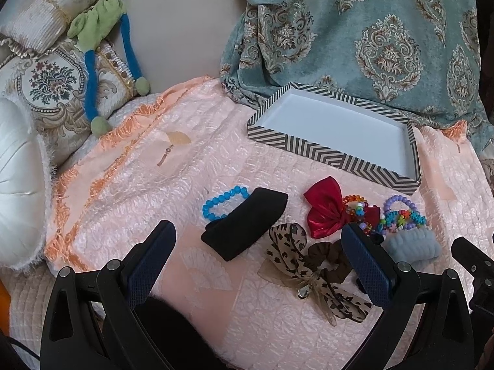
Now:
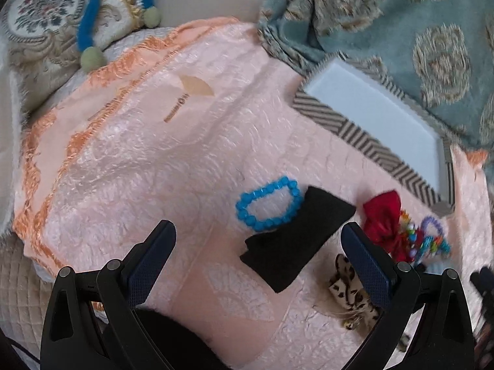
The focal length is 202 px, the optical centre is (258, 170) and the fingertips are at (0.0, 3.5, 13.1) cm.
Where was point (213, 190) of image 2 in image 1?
[184, 200]
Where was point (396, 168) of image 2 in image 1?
[343, 162]
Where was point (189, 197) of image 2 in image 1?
[170, 206]
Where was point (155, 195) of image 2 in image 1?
[150, 208]
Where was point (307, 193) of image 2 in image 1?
[252, 193]
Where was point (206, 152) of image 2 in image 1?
[180, 177]
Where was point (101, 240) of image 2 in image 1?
[115, 242]
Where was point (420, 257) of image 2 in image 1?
[379, 230]
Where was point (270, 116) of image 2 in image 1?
[228, 148]
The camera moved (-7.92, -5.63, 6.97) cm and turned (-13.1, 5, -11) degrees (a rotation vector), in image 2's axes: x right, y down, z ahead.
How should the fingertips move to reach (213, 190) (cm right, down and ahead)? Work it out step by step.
Match in image 1: (184, 200)
Lens distortion: small
With the camera's turn undone = (184, 200) rotated by (13.1, -5, 11) degrees = (163, 137)
Shift in y = 137 - 190 = -53 px
Pixels from centre = 137 - 170 = -33 px
Depth = (focal length * move down - pixels from centre * move ahead) / shift = (202 * (-5.63) - (-33) * 6.97) / (-53) = (-1137.26 - (-230.01)) / (-53) = -907.25 / (-53) = 17.1 cm
Right of the camera = (x - centre x) * depth / focal length = (213 - 258) * 17.1 / 202 = -3.8 cm
Down from the camera = (y - centre y) * depth / focal length = (190 - 170) * 17.1 / 202 = 1.7 cm
Offset = (right, down, depth) - fingertips = (-3.8, 1.7, 17.1) - (0.0, 3.5, 13.1) = (-3.8, -1.8, 4.0) cm
Between the fingers? no
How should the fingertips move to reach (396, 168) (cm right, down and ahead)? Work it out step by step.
Match in image 1: (343, 162)
Lens distortion: too large to triangulate
Depth by eye ~ 23.9 cm
Right of the camera ~ 19.8 cm
Down from the camera ~ -0.2 cm
Offset = (right, down, depth) - fingertips = (19.8, -0.2, 23.9) - (0.0, 3.5, 13.1) = (19.8, -3.7, 10.8) cm
Between the fingers? no
